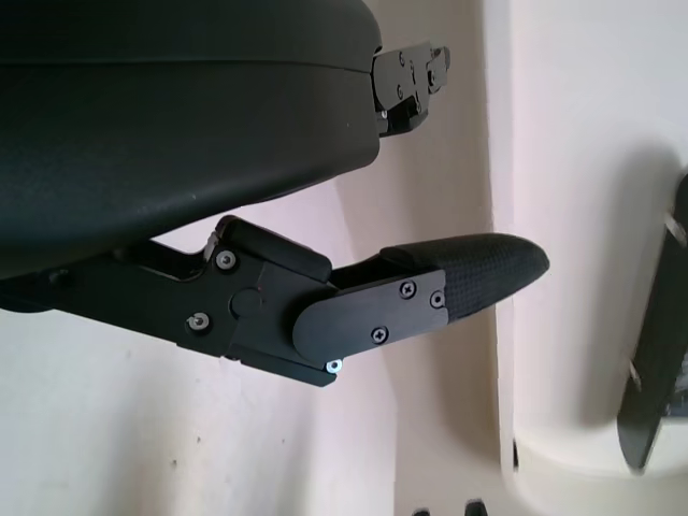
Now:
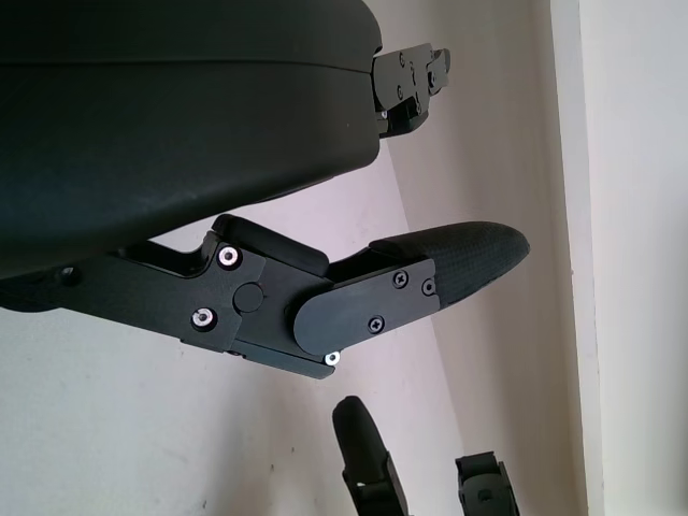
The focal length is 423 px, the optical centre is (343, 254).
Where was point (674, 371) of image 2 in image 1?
[584, 323]
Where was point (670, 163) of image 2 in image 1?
[595, 131]
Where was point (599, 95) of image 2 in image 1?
[533, 58]
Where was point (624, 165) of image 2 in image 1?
[553, 131]
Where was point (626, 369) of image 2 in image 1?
[543, 322]
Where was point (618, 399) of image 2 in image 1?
[535, 348]
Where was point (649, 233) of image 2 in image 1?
[572, 199]
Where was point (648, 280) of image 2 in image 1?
[568, 242]
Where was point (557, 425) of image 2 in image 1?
[482, 370]
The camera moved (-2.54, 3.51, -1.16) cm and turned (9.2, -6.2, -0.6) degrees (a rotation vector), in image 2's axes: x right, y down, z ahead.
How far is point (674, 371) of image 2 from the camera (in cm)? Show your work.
Match in image 1: (584, 323)
Lens distortion: small
With the camera's turn undone = (584, 323) rotated by (-9.2, 6.2, 0.6) degrees = (660, 406)
Parallax in y = 406 - 371 = 35 px
Pixels from centre = 406 - 254 = 152 px
Depth = (focal length · move down - pixels from centre · move ahead) / parallax = (423 · 3.51 - 152 · (-1.16)) / 35 = (1484.73 - (-176.32)) / 35 = 1661.05 / 35 = 47.5 cm
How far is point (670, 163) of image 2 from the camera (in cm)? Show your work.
Match in image 1: (595, 131)
Lens distortion: small
With the camera's turn undone = (595, 131) rotated by (-9.2, 6.2, 0.6) degrees = (652, 199)
Parallax in y = 199 - 163 = 36 px
Pixels from centre = 199 - 254 = -55 px
Depth = (focal length · move down - pixels from centre · move ahead) / parallax = (423 · 3.51 - (-55) · (-1.16)) / 36 = (1484.73 - 63.8) / 36 = 1420.93 / 36 = 39.5 cm
